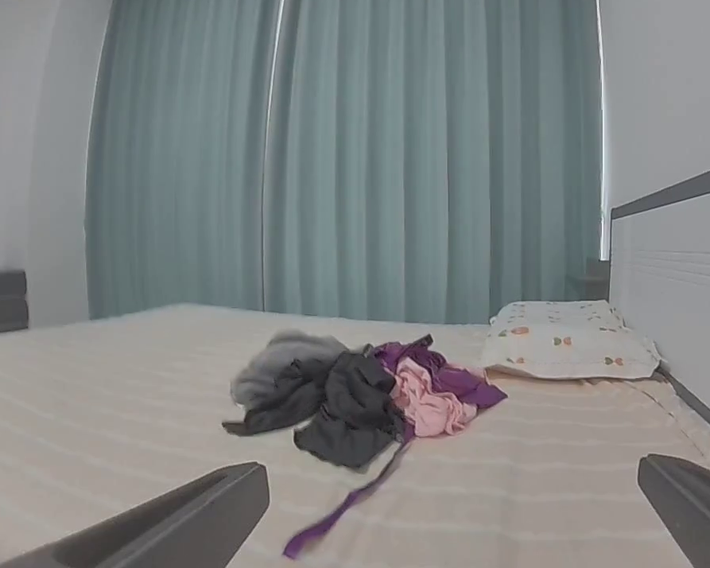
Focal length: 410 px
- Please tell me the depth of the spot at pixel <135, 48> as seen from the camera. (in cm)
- around 255.8 centimetres
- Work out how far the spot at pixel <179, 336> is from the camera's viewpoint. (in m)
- around 1.369 metres
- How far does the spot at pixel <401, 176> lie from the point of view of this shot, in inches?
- around 76.0 inches
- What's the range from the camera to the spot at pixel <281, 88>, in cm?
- around 213.1 centimetres
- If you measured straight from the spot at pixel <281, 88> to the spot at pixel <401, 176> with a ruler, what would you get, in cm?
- around 85.8 centimetres
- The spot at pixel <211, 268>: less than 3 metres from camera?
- yes
